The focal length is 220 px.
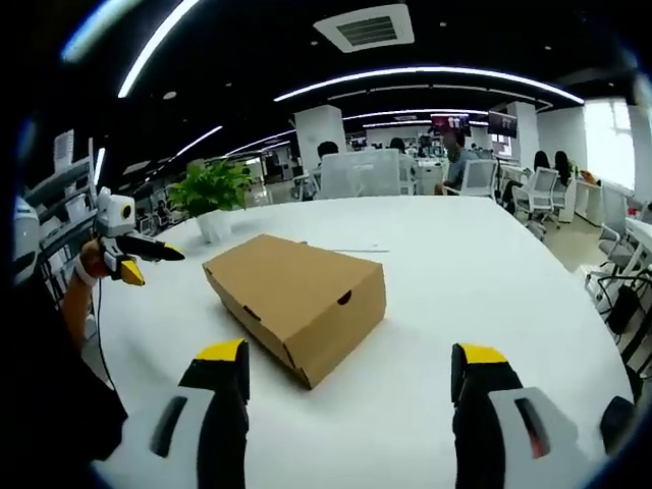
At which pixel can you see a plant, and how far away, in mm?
(212, 188), 689 mm

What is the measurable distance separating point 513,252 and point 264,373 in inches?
22.02

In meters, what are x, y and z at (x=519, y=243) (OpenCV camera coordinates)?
(0.469, -0.013, 0.420)

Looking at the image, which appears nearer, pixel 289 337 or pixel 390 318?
pixel 289 337

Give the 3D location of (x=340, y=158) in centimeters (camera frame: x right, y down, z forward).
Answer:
(0.2, -51.2, 114.2)

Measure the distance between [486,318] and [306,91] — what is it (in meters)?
4.798

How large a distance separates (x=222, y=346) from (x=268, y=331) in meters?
0.100

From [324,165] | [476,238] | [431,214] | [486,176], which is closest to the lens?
[476,238]

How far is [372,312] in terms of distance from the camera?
26.3 cm

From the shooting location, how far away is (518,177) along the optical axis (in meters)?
2.192

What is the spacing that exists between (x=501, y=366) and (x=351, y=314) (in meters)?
0.177

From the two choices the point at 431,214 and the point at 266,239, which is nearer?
the point at 266,239

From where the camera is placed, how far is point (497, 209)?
0.682 meters

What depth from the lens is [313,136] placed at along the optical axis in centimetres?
479.2

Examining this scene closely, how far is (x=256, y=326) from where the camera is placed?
0.211 m

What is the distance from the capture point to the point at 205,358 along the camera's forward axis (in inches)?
3.00

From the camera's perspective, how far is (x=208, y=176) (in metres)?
0.670

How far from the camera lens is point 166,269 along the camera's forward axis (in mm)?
578
